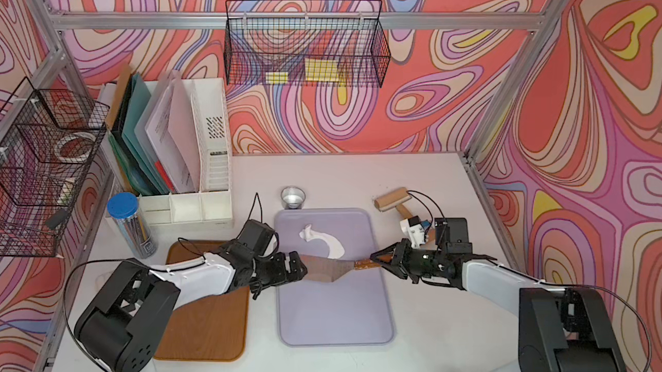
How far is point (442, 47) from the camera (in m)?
0.992
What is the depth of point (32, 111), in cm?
81.4
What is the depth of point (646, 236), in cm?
67.5
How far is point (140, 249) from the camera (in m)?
0.960
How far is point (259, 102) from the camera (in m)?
1.117
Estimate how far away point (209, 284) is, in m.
0.611
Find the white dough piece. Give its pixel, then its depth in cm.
(333, 250), 99.2 cm
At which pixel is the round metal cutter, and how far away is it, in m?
(292, 196), 1.112 m
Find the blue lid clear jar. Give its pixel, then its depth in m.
(134, 228), 0.893 m
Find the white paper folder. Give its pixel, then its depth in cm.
(171, 131), 85.9 cm
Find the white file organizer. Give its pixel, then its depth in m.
(210, 206), 1.054 m
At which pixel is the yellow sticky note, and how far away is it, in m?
(316, 69), 0.917 m
